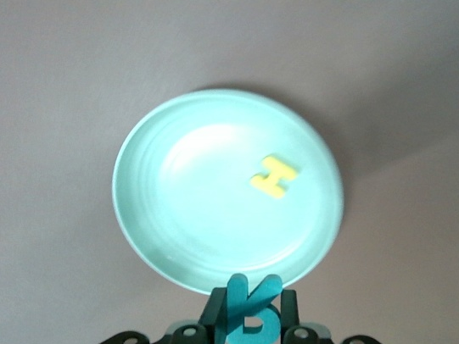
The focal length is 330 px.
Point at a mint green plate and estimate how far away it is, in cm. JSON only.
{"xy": [226, 183], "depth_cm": 30.2}
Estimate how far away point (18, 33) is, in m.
0.260
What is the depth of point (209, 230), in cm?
32.3
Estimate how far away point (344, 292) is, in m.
0.355
